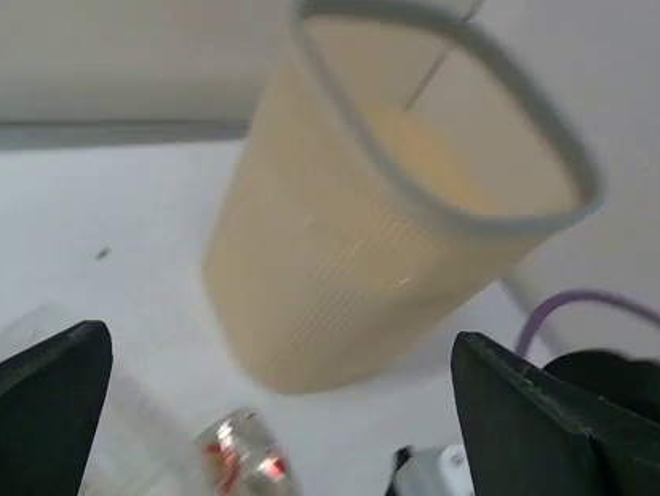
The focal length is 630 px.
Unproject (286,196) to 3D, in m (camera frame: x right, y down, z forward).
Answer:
(-0.033, -0.039, 0.483)

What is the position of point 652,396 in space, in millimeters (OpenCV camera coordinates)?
(161, 74, 316)

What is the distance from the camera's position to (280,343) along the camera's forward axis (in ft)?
1.804

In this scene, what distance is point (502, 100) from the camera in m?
0.590

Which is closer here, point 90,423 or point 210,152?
point 90,423

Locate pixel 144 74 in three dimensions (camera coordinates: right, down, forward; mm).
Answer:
(-212, -197, 713)

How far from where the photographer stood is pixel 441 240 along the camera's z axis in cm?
40.3

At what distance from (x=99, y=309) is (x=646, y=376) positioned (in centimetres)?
45.1

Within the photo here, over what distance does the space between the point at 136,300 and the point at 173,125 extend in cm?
26.9

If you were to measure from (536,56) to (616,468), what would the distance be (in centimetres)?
84.4

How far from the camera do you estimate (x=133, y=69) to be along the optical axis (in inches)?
27.59

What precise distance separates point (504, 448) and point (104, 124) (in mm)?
701

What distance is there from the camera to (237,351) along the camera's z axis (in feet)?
1.984

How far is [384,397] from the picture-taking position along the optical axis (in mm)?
661

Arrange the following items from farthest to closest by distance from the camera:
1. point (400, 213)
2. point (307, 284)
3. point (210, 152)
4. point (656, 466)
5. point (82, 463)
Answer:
point (210, 152)
point (307, 284)
point (400, 213)
point (82, 463)
point (656, 466)

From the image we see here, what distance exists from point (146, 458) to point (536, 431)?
0.470m

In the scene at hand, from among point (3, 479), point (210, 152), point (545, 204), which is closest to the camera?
point (3, 479)

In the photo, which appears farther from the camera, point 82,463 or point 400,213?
point 400,213

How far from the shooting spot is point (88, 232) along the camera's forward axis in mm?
620

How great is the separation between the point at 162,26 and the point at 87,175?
0.179 m

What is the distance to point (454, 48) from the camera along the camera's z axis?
23.84 inches

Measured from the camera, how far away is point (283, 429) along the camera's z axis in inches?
22.98

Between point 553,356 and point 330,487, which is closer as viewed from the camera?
point 330,487
